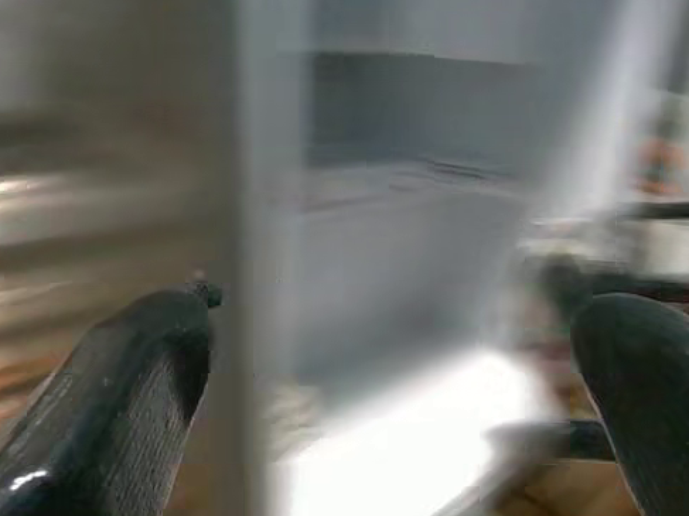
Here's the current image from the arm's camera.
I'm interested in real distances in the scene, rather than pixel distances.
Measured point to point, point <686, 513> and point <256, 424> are 21 cm apart.
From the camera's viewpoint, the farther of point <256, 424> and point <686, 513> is point <256, 424>.
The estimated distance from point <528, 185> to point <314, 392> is 27 cm.
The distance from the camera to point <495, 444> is 46 cm.
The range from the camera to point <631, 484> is 8 cm.
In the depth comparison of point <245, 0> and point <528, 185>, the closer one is point <245, 0>.
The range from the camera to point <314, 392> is 50 cm.
